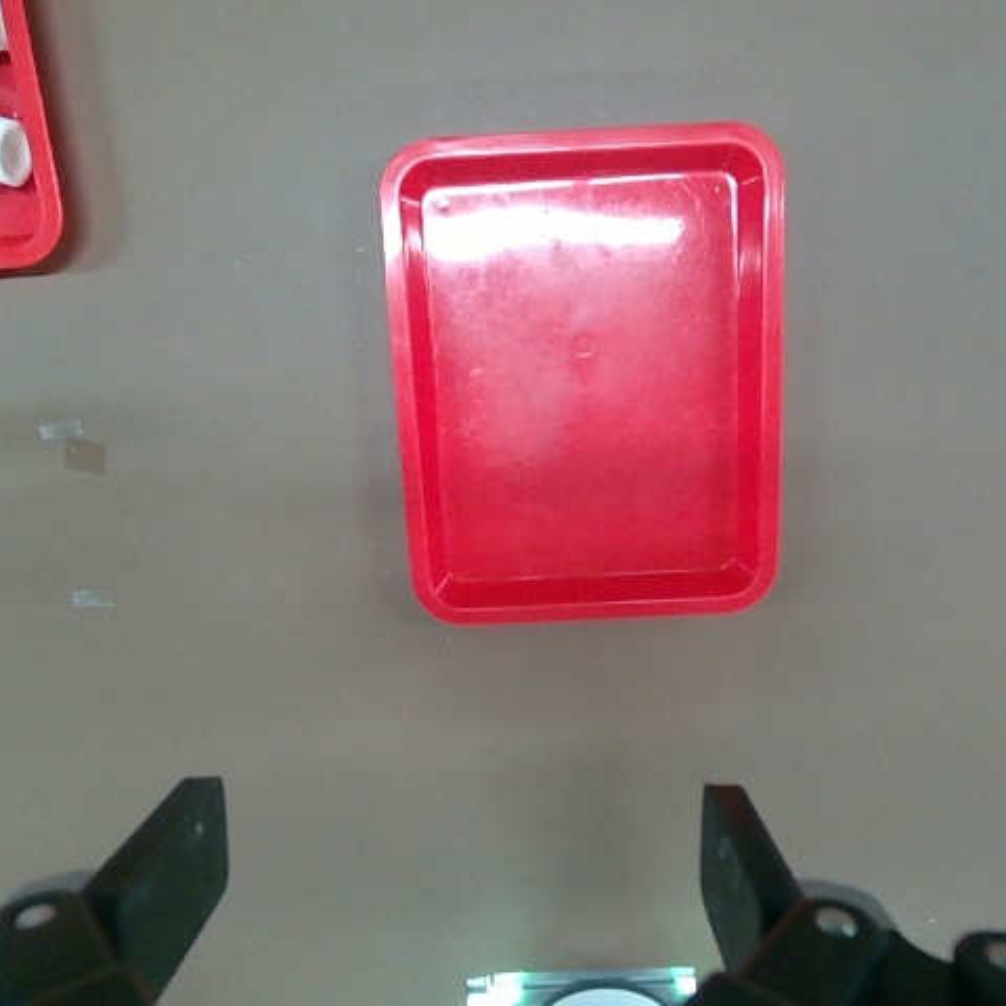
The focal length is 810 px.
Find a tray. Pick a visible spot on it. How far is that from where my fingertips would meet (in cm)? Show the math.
Where the fingertips would meet: at (471, 801), depth ~ 16.4 cm
Tray: at (585, 585), depth ~ 60.7 cm
Ahead = object depth - fingertip depth = 60.7 - 16.4 = 44.3 cm
Right of the fingertips ~ 5.6 cm
Down from the fingertips ~ 0.0 cm
Total distance = sqrt(ahead**2 + right**2 + down**2) = sqrt(44.3**2 + 5.6**2 + 0.0**2) = 44.7 cm
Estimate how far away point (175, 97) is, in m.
0.543
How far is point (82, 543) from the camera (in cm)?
61.3
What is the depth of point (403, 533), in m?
0.611
